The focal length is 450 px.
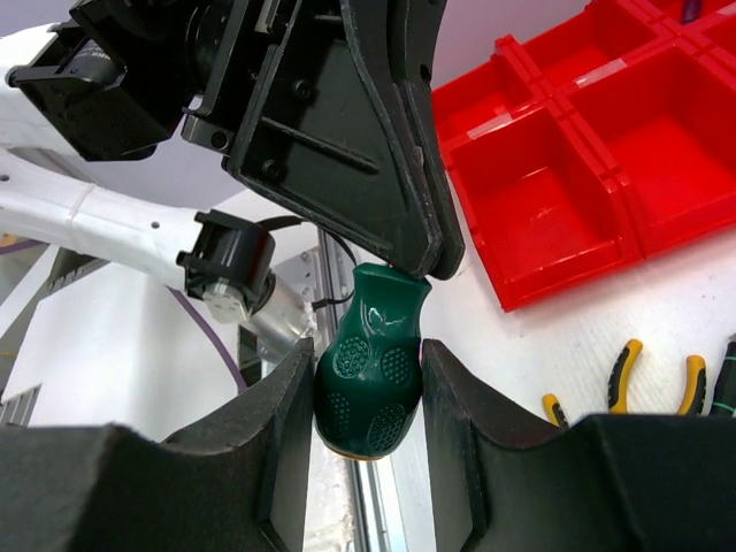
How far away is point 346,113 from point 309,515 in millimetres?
365

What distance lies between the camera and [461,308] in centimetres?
44.5

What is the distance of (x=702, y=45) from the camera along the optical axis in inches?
15.11

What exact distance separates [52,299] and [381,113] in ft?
3.078

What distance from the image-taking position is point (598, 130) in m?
0.458

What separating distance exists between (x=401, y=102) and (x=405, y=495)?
0.331m

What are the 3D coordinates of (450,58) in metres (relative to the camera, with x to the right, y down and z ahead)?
(0.103, -0.298, 0.607)

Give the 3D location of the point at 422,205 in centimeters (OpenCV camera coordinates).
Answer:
(1.4, -2.1, 13.1)

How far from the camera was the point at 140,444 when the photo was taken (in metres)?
0.040

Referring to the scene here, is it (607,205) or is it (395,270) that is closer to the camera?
(395,270)

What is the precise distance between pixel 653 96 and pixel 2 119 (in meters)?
0.528

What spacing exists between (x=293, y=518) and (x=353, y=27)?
0.133 meters

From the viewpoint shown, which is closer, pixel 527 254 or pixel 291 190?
pixel 291 190

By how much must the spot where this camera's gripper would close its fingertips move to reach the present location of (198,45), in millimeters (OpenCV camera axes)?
(-72, -122, 41)

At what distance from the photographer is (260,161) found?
0.514 feet

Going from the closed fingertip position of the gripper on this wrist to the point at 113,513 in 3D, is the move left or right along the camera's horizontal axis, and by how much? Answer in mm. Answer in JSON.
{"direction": "left", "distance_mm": 20}

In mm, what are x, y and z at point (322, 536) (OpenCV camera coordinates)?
(-43, 218, 380)

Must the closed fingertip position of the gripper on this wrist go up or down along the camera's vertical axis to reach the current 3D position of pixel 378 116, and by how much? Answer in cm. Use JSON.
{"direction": "up", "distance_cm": 7.2}

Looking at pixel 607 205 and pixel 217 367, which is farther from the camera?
pixel 217 367

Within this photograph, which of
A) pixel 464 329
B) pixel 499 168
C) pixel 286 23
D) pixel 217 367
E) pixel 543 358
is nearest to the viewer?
pixel 286 23

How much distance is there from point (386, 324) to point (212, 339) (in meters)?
0.488

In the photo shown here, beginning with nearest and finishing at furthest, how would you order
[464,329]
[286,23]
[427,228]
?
[427,228], [286,23], [464,329]

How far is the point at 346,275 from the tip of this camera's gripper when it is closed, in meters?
0.390

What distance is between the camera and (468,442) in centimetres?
7.0

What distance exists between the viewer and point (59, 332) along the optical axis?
2.505 feet

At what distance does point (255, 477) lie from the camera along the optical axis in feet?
0.225

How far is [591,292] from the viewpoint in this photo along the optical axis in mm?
395
